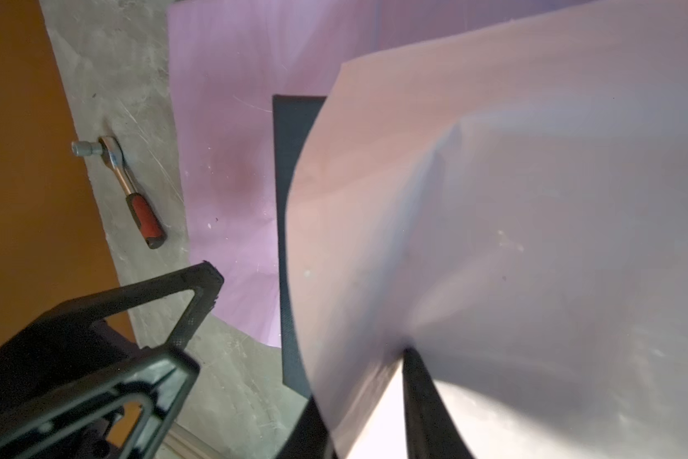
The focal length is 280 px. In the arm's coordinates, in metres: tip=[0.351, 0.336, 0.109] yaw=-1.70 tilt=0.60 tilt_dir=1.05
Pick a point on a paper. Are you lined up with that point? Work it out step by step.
Paper: pixel (262, 40)
Spot straight below the gripper: (448, 262)
Offset right in the image ≈ -0.144 m
Offset up in the image ≈ 0.130 m
Image right, in the arm's axes = (cos(yaw), sin(yaw)) = (cos(-1.70), sin(-1.70)) = (-0.129, -0.992)
Image up, in the arm's axes = (-sin(yaw), cos(yaw)) = (0.992, -0.129)
Move = offset right × image right + offset up × image up = -0.144 × (-0.129, -0.992) + 0.130 × (0.992, -0.129) = (0.148, 0.126) m
New position = tip + move = (0.351, 0.336) + (0.148, 0.126) = (0.499, 0.462) m
Distance to move = √(0.148² + 0.126²) = 0.194 m
Lined up (within 0.02 m)? 0.194 ≥ 0.02, so no
